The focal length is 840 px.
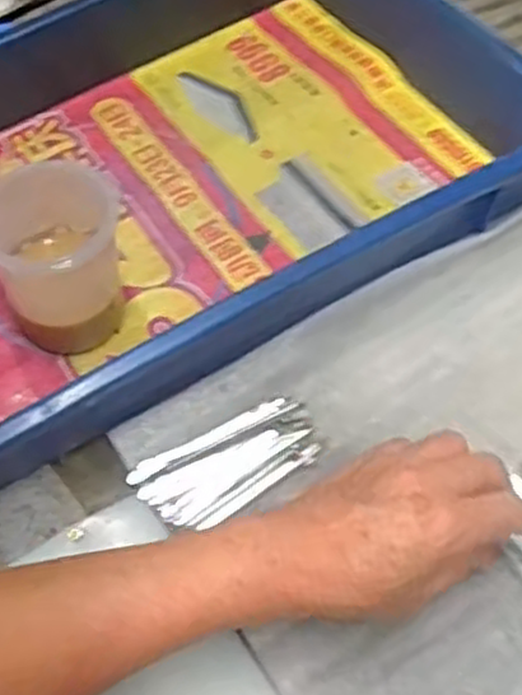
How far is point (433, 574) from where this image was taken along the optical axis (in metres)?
0.370

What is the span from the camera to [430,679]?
16.29 inches

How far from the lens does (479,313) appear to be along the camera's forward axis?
0.521 meters

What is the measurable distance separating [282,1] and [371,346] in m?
0.312

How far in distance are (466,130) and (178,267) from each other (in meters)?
0.225

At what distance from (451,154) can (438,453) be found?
26.1 cm

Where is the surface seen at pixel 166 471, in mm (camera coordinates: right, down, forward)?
(-53, 68, 454)

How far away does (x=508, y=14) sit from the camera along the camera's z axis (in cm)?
66.3

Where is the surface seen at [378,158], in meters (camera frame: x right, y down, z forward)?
(0.076, -0.127, 0.584)

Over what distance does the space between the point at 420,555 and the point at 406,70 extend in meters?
0.390

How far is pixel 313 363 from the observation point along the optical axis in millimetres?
508

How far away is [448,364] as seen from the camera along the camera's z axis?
0.505 meters

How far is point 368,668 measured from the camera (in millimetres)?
413

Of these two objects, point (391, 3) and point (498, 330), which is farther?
point (391, 3)

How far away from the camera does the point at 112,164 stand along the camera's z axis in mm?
572

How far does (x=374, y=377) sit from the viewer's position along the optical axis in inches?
19.81

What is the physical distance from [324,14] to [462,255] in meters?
0.242

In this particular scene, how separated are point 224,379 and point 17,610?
201 millimetres

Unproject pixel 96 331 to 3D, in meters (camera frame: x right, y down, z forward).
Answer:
(-0.102, -0.010, 0.502)
